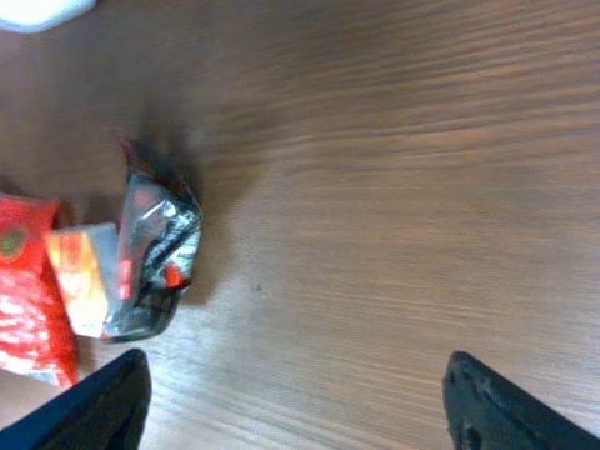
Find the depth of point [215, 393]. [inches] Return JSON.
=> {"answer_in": 10.4}
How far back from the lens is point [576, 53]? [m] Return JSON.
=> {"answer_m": 0.138}
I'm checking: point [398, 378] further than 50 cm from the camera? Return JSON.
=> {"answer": false}
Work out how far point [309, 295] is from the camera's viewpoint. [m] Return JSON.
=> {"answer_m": 0.212}
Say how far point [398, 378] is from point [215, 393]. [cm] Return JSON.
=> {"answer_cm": 12.7}
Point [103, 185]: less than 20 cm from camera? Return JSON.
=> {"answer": false}
